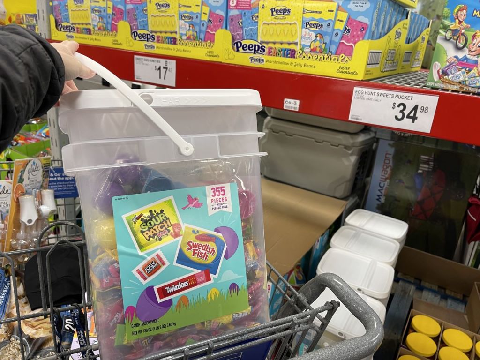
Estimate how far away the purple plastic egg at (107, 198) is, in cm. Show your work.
Edges: (119, 182), (100, 211)
Actual size ~ 4.5 cm
Size in pixels = sqrt((119 - 100)**2 + (211 - 182)**2) = 35 px
Focal length ~ 350 px
Distance = focal length * actual size / size in pixels = 350 * 4.5 / 35 = 45.0 cm
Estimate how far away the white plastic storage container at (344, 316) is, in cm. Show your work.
Edges: (311, 306), (385, 314)
Actual size ~ 19.4 cm
Size in pixels = sqrt((385 - 311)**2 + (314 - 306)**2) = 74 px
Distance = focal length * actual size / size in pixels = 350 * 19.4 / 74 = 91.8 cm
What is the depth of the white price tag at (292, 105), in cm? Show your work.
Edges: (283, 104), (299, 106)
Actual size ~ 3.6 cm
Size in pixels = sqrt((299 - 283)**2 + (106 - 104)**2) = 16 px
Distance = focal length * actual size / size in pixels = 350 * 3.6 / 16 = 78.8 cm
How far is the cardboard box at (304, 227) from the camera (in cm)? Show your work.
Edges: (282, 183), (282, 275)
Actual size ~ 32.7 cm
Size in pixels = 275 - 183 = 92 px
Distance = focal length * actual size / size in pixels = 350 * 32.7 / 92 = 124.4 cm
